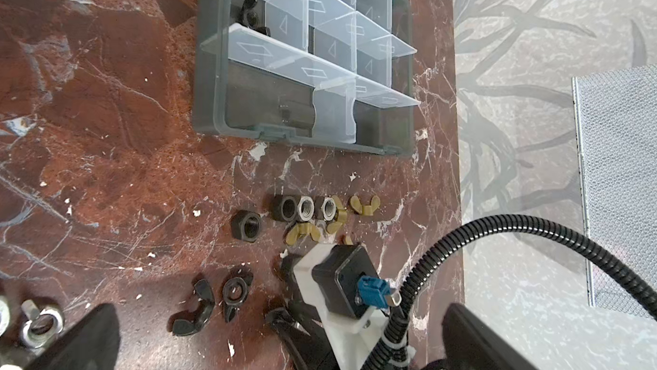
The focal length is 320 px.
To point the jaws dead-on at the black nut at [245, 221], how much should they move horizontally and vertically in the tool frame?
left by 3.0 cm, down by 9.7 cm
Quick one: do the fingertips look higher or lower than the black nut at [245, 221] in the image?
lower
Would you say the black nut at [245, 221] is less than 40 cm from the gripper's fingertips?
yep
